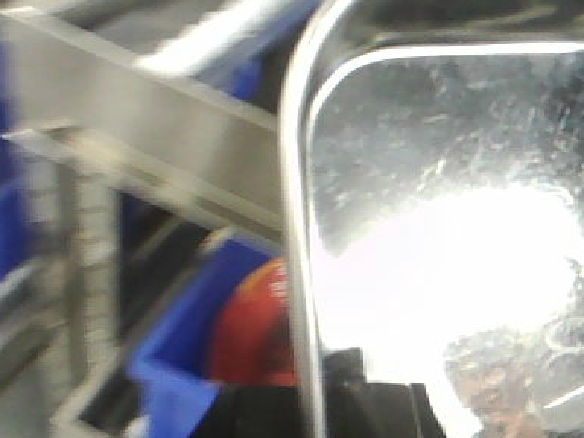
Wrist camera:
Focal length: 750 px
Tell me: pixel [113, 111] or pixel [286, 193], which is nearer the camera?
Pixel [286, 193]
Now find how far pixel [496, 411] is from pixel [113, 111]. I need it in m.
About 0.382 meters
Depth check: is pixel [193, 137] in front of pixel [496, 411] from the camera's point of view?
Nope
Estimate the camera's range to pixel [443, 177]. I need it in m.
About 0.160 meters
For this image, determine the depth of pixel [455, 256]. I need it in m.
About 0.158 meters
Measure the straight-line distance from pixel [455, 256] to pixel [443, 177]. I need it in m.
About 0.017 meters
